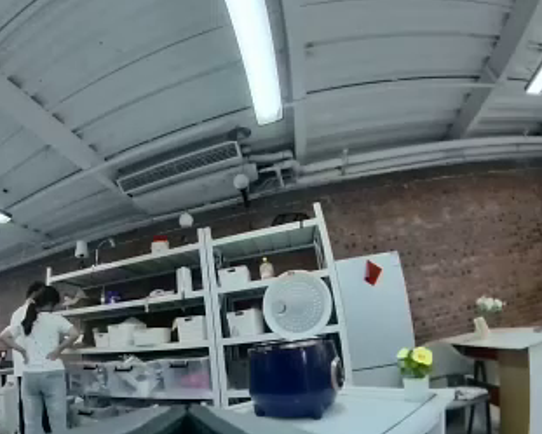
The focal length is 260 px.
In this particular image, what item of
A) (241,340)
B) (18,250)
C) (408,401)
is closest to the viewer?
(408,401)

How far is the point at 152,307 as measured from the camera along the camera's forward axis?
2281 millimetres

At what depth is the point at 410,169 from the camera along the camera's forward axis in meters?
3.09

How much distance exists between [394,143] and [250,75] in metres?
2.28

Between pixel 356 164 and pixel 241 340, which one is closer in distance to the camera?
pixel 241 340

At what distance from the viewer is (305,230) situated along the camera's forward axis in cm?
234.8

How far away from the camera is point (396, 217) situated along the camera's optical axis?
288.2 cm

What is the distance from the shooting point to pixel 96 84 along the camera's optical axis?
1.64 metres

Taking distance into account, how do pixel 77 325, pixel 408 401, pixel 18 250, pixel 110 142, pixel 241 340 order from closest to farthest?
1. pixel 408 401
2. pixel 241 340
3. pixel 110 142
4. pixel 77 325
5. pixel 18 250

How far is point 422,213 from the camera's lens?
288.3 cm

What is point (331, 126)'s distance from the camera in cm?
281.2

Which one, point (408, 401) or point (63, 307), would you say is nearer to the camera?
point (408, 401)

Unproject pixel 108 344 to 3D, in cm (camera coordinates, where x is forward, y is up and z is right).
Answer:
(192.1, -115.6, -146.3)

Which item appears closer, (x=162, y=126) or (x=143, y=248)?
(x=162, y=126)

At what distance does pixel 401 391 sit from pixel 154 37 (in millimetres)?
2241

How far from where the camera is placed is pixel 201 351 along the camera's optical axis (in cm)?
194.3

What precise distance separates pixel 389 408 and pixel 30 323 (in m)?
2.25

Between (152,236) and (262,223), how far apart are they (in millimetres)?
1339

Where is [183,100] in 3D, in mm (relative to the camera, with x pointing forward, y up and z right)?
(2070, 980, -654)

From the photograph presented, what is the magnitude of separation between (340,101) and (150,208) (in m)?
2.21

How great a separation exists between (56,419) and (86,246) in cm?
185.3

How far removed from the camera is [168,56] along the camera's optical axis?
1.69 meters

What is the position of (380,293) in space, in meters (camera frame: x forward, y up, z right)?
(1.995, -0.544, 0.854)
